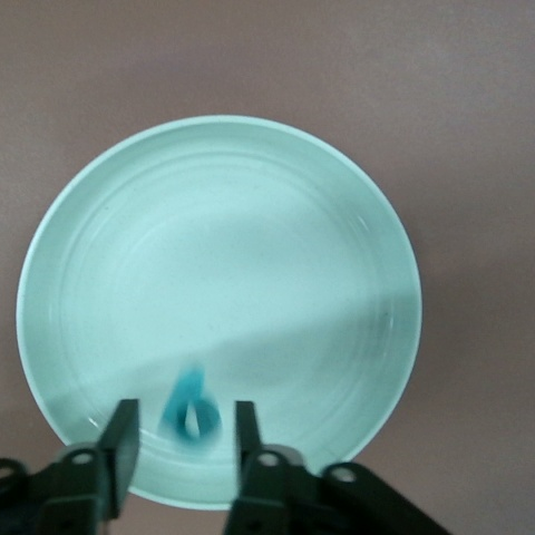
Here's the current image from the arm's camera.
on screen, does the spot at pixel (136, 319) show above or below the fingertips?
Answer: above
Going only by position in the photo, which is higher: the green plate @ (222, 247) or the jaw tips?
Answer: the green plate @ (222, 247)
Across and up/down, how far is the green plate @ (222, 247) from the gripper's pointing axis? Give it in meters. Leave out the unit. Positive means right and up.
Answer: (0.01, 0.06)
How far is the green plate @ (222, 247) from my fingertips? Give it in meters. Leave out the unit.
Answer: 0.09
